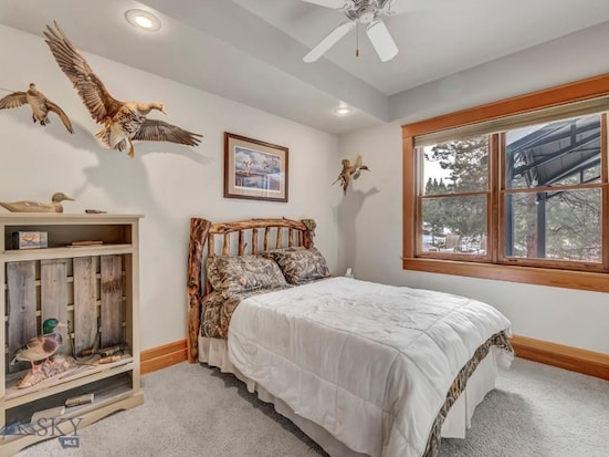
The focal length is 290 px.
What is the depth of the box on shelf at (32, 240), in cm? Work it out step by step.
Opposite edges: (13, 240), (47, 240)
True size ~ 20.3 cm
Apparent size = 47 - 13 = 34 px
Distance = focal length * true size / apparent size = 290 * 20.3 / 34 = 173.1 cm
